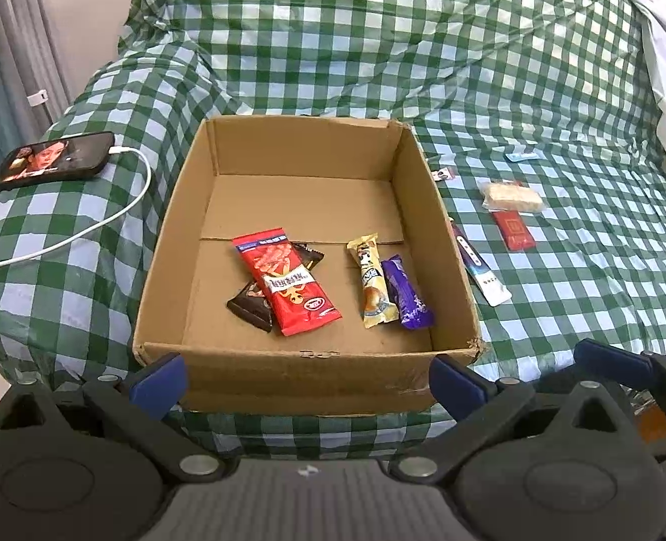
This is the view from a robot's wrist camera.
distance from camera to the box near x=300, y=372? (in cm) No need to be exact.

28 cm

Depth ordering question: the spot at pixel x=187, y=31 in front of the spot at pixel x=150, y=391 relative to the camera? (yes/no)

No

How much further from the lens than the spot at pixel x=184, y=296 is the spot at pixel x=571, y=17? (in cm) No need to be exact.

21 cm

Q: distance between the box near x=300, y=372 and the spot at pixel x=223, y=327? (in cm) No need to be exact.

13 cm

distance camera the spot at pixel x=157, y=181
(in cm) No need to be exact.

44 cm

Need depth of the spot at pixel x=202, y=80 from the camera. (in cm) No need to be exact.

58 cm

